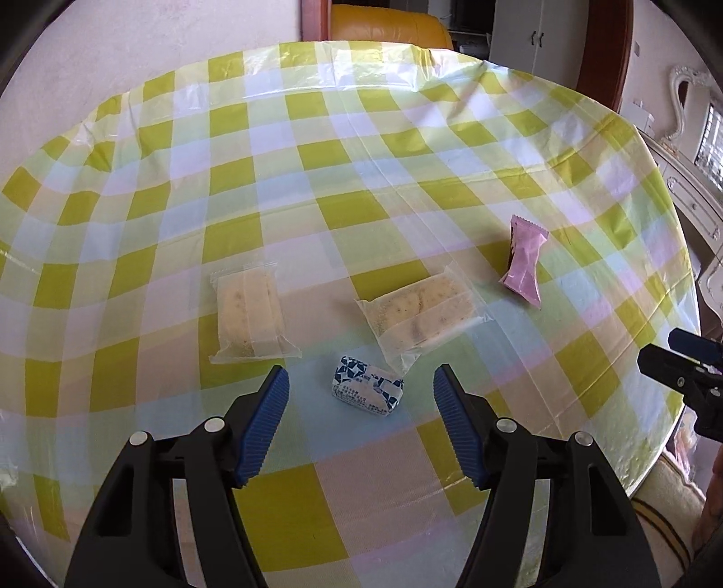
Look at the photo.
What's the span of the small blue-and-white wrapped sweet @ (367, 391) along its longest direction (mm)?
roughly 36 millimeters

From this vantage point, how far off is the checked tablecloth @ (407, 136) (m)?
roughly 0.329 meters

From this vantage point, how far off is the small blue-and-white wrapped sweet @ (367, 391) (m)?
roughly 0.134 meters

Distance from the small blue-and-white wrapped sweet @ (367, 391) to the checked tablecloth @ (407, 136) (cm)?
roughly 33.8 centimeters

